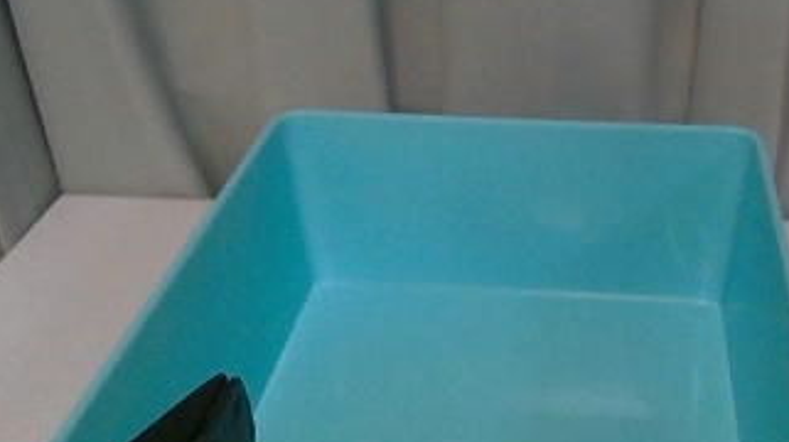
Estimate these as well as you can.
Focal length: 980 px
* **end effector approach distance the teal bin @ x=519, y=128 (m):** 0.346
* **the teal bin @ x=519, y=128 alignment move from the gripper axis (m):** left 0.018, down 0.147
